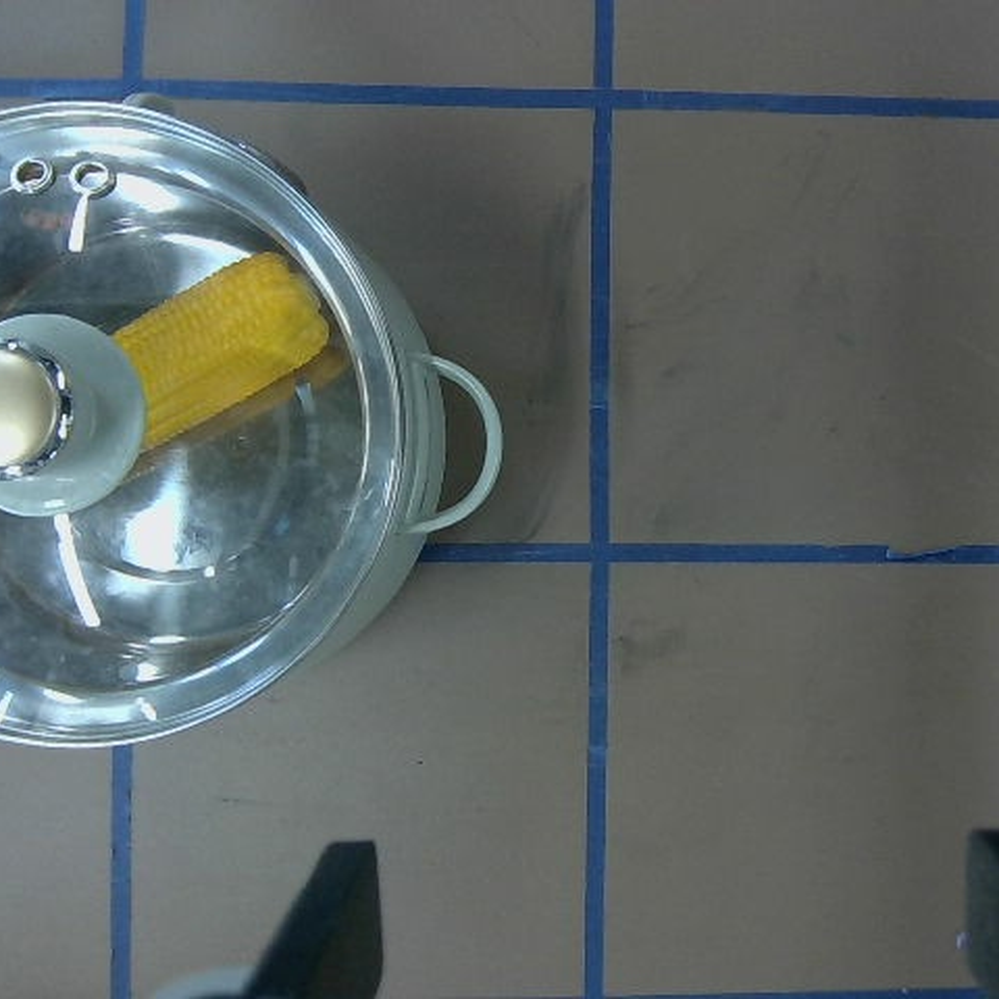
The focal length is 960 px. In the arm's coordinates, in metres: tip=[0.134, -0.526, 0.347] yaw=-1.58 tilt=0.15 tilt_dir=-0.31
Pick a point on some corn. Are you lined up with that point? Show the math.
Corn: pixel (221, 342)
Where the gripper would land: (591, 645)
Offset right in the picture ≈ -0.156 m
Offset up in the picture ≈ 0.141 m
Picture right, in the arm's axes = (cos(yaw), sin(yaw)) = (cos(-1.58), sin(-1.58)) = (-0.009, -1.000)
Picture up, in the arm's axes = (-sin(yaw), cos(yaw)) = (1.000, -0.009)
Move = offset right × picture right + offset up × picture up = -0.156 × (-0.009, -1.000) + 0.141 × (1.000, -0.009) = (0.142, 0.155) m
New position = tip + move = (0.134, -0.526) + (0.142, 0.155) = (0.276, -0.371) m
Distance to move = √(0.142² + 0.155²) = 0.210 m
Lined up (within 0.02 m)? 0.210 ≥ 0.02, so no
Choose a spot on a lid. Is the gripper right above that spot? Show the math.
Lid: pixel (111, 612)
Where the gripper would land: (591, 645)
Offset right in the picture ≈ -0.218 m
Offset up in the picture ≈ 0.026 m
Picture right, in the arm's axes = (cos(yaw), sin(yaw)) = (cos(-1.58), sin(-1.58)) = (-0.009, -1.000)
Picture up, in the arm's axes = (-sin(yaw), cos(yaw)) = (1.000, -0.009)
Move = offset right × picture right + offset up × picture up = -0.218 × (-0.009, -1.000) + 0.026 × (1.000, -0.009) = (0.028, 0.218) m
New position = tip + move = (0.134, -0.526) + (0.028, 0.218) = (0.162, -0.308) m
Distance to move = √(0.028² + 0.218²) = 0.220 m
Lined up (within 0.02 m)? 0.220 ≥ 0.02, so no
